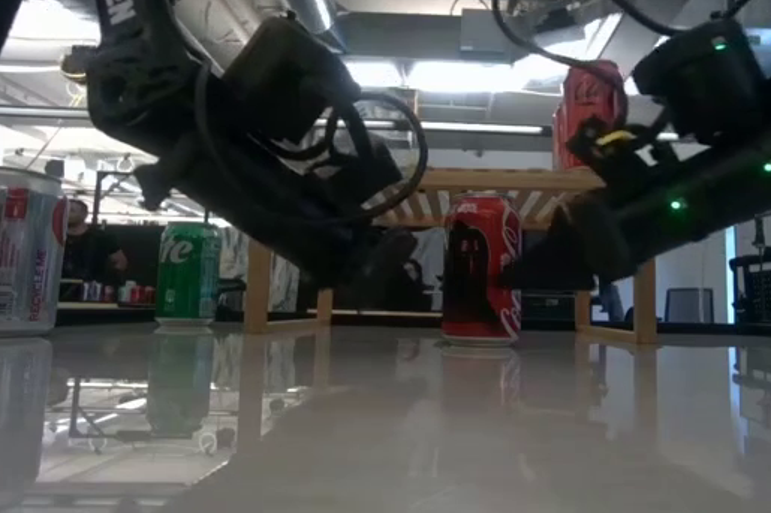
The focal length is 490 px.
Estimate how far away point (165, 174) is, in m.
0.300
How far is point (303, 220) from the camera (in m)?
0.336
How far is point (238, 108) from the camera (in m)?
0.309
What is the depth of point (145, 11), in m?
0.339
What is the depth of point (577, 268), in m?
0.307
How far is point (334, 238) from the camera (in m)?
0.349
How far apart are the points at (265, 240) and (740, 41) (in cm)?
35.1
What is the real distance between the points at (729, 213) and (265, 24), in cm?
33.3
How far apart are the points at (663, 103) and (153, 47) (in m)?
0.348
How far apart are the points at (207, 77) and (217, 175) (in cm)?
6.4
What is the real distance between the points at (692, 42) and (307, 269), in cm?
29.7
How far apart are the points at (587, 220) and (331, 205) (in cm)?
17.9
